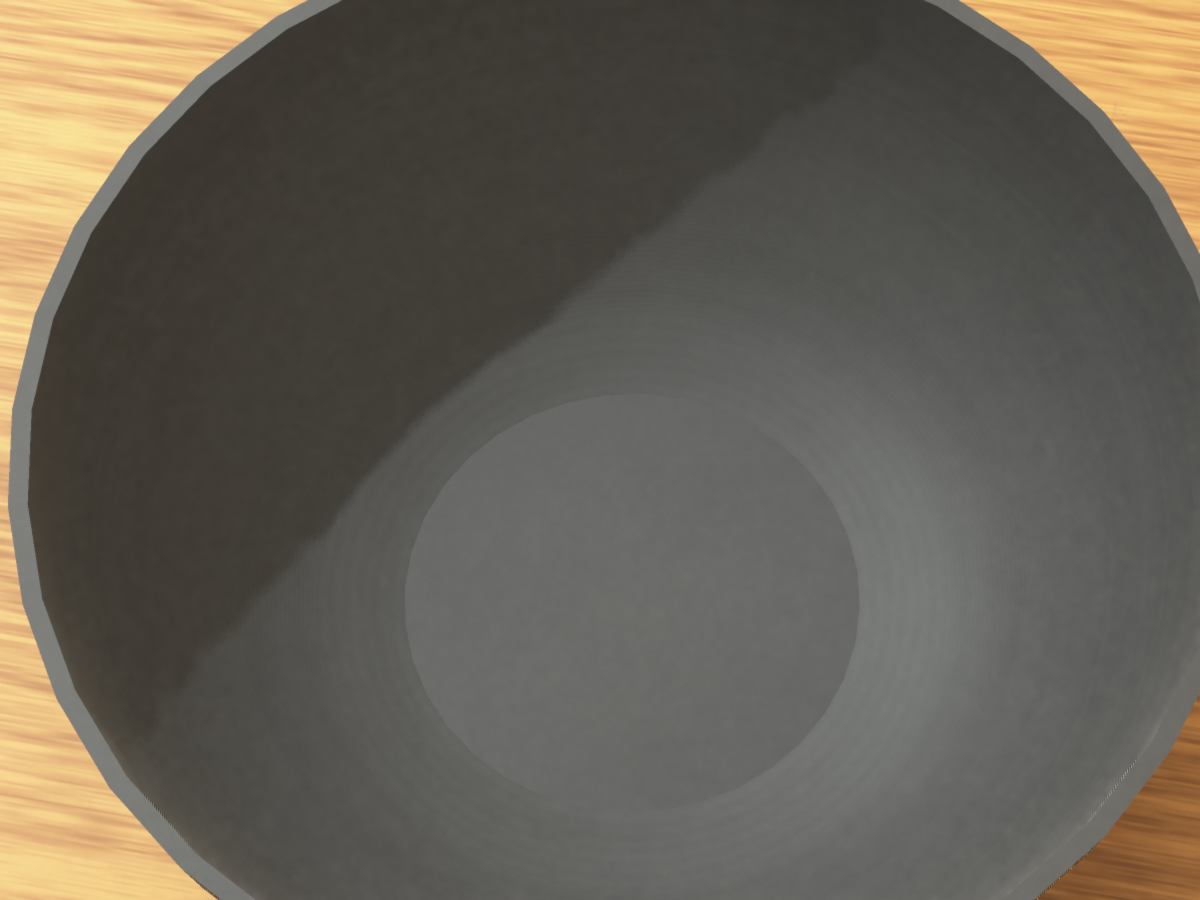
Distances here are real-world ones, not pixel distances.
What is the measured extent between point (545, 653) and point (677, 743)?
2.7 cm

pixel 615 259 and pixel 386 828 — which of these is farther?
pixel 615 259

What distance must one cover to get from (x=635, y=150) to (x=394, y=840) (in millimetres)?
125

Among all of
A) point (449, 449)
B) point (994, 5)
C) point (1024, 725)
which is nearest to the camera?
point (1024, 725)

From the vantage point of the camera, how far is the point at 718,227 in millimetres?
628

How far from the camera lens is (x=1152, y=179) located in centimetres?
57.4

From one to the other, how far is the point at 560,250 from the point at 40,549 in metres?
0.119

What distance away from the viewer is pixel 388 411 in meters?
0.624

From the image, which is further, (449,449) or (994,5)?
(994,5)

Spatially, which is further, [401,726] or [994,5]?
[994,5]

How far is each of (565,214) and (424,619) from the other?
7.4cm

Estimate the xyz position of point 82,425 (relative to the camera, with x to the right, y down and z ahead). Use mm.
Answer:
(-81, -4, 579)

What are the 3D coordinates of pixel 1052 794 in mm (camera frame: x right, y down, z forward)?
(69, 53, 565)

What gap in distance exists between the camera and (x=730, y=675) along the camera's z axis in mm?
606

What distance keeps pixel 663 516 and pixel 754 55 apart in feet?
0.257

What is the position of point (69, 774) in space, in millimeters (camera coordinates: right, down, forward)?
(-87, 53, 605)

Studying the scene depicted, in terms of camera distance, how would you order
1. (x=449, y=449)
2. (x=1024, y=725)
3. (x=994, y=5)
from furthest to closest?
1. (x=994, y=5)
2. (x=449, y=449)
3. (x=1024, y=725)

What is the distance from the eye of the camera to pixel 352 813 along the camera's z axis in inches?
23.11

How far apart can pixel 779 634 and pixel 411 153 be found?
3.99 inches

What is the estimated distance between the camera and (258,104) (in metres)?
0.596

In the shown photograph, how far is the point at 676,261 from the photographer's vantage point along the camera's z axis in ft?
2.067

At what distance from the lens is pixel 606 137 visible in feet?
2.048

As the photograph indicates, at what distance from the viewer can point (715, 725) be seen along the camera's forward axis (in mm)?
602
